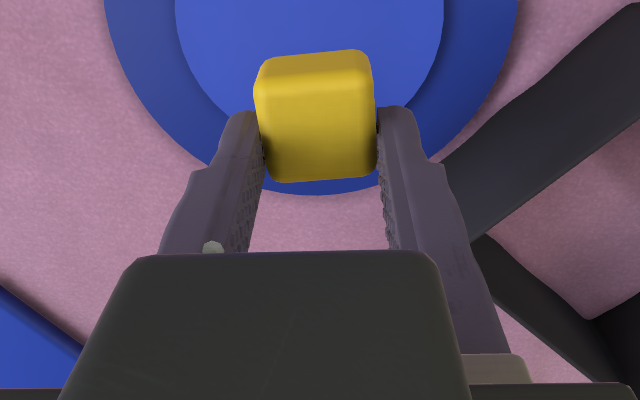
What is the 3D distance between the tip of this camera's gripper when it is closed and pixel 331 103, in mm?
25

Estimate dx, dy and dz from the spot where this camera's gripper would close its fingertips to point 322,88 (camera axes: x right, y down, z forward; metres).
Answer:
(0.000, -0.008, -0.026)

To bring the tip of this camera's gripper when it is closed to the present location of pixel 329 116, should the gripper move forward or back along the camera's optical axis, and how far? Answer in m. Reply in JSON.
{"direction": "back", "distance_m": 0.022}

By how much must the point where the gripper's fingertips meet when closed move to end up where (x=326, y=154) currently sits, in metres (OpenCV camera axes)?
(0.001, 0.008, -0.016)

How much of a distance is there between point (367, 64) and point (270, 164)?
0.132ft

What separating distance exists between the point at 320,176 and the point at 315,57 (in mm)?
35

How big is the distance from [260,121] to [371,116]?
0.03 meters

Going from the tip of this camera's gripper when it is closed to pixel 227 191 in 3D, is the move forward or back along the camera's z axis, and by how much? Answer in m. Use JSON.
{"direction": "back", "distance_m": 0.044}

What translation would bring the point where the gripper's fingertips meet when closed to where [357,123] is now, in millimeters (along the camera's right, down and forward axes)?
(10, 0, -21)

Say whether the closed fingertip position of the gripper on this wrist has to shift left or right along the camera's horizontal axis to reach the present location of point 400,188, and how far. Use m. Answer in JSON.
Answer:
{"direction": "right", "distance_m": 0.018}

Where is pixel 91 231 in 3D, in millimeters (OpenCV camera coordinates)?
(-138, 19, 315)

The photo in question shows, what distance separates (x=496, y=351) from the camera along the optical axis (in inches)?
3.12

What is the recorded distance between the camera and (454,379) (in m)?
0.04

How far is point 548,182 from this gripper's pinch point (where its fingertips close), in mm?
97

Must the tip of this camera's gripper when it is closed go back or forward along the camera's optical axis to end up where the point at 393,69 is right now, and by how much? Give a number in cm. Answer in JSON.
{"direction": "forward", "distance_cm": 7.7}

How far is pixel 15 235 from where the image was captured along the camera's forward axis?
1.044 ft

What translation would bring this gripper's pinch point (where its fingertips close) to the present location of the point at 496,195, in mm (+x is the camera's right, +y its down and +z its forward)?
(75, 20, 56)

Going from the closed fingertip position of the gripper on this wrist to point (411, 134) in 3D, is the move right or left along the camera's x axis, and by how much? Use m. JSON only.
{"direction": "right", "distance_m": 0.025}

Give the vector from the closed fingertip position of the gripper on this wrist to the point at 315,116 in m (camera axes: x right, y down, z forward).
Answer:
(-0.002, -0.002, -0.022)

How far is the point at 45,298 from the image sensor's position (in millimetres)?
346
